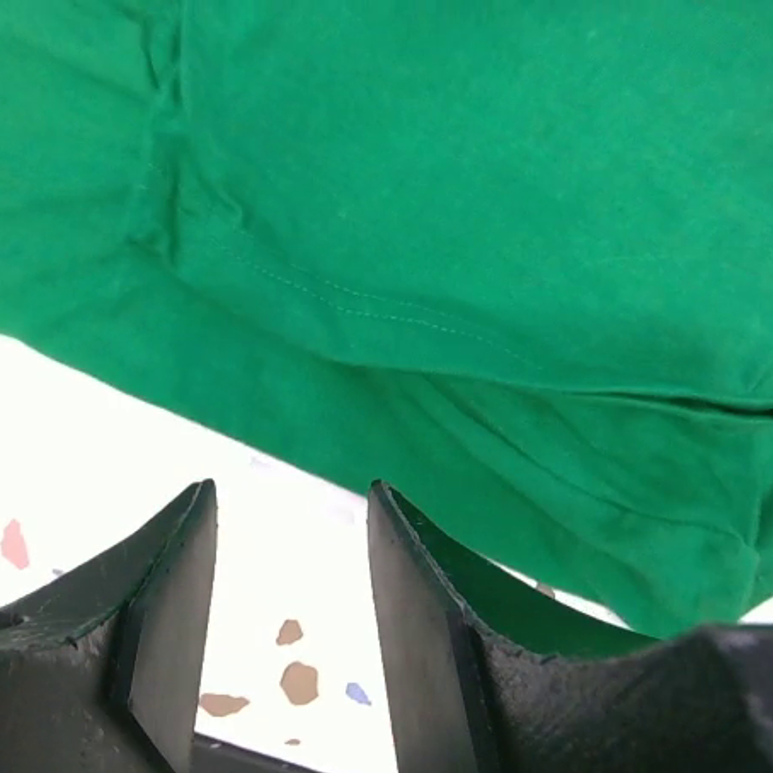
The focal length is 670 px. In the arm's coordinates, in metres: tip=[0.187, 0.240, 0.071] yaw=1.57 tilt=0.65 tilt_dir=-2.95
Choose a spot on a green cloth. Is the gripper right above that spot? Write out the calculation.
Green cloth: at (480, 254)
Spot straight below the gripper: (318, 432)
Gap right in the picture ~ 0.044 m
Gap up in the picture ~ 0.053 m
Picture right, in the arm's axes = (cos(yaw), sin(yaw)) = (cos(1.57), sin(1.57)) = (0.001, 1.000)
Picture up, in the arm's axes = (-sin(yaw), cos(yaw)) = (-1.000, 0.001)
Move = gap right * picture right + gap up * picture up = 0.044 * (0.001, 1.000) + 0.053 * (-1.000, 0.001) = (-0.053, 0.044) m
Goal = tip + move = (0.187, 0.240) + (-0.053, 0.044) = (0.134, 0.284) m
Distance to move = sqrt((-0.053)**2 + 0.044**2) = 0.069 m
Lined up (within 0.02 m)? 0.069 >= 0.02, so no
